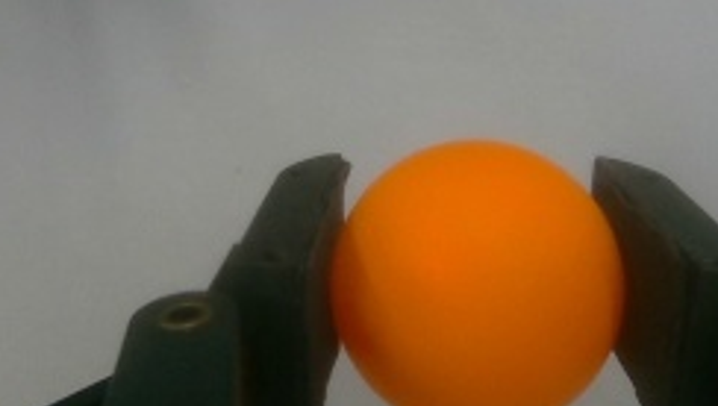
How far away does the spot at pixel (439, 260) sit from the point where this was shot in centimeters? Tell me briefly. 7.7 cm or so.
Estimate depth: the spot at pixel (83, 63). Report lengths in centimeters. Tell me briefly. Depth: 23.3 cm.
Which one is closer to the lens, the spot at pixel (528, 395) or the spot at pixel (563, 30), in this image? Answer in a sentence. The spot at pixel (528, 395) is closer to the camera.
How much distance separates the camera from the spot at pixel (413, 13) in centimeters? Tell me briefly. 23.0 cm, roughly.
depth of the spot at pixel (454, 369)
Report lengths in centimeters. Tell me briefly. Roughly 7.7 cm.
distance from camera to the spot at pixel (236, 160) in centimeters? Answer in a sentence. It's 20.4 cm away.
